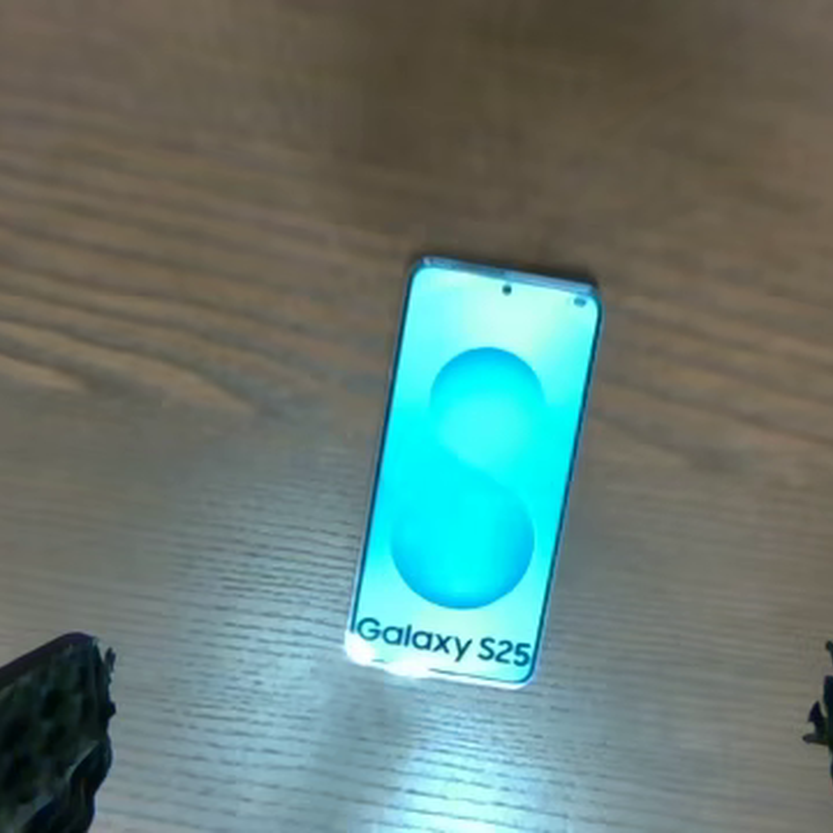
(1) How wide does the hand have to open to take the phone at 500,325? Roughly is fine. Say it as you would aloud.
Solution: Seven centimetres
(2) Can you tell how far the phone at 500,325 is from the camera? Roughly is fine. Say it as you would aloud.
Solution: Twenty-six centimetres
(3) I'd like the real length of the phone at 500,325, please. Roughly is fine. Say it as you would aloud.
Solution: Fifteen centimetres
